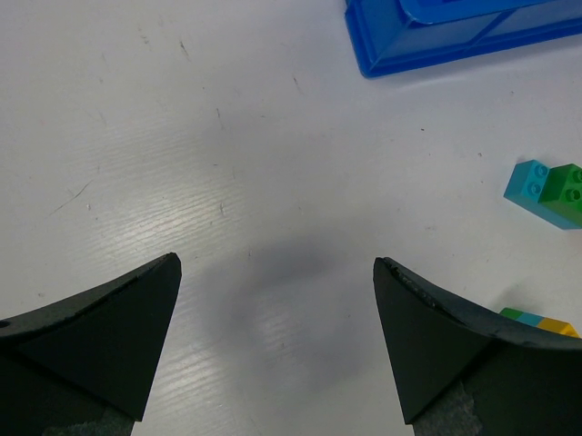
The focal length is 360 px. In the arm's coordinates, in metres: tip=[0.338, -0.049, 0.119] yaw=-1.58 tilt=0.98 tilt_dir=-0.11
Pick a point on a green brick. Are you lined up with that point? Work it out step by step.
Green brick: at (560, 195)
Where the gripper would land if lowered vertically: (259, 258)
Gap right in the picture ≈ 0.219 m
Gap up in the picture ≈ 0.049 m
Picture right, in the arm's axes = (cos(yaw), sin(yaw)) = (cos(-1.58), sin(-1.58)) = (-0.009, -1.000)
Picture up, in the arm's axes = (-sin(yaw), cos(yaw)) = (1.000, -0.009)
Move = gap right × picture right + gap up × picture up = 0.219 × (-0.009, -1.000) + 0.049 × (1.000, -0.009) = (0.047, -0.219) m
Target = tip + move = (0.338, -0.049) + (0.047, -0.219) = (0.385, -0.268) m
Distance to move = √(0.047² + (-0.219)²) = 0.224 m
Lined up (within 0.02 m)? 0.224 ≥ 0.02, so no
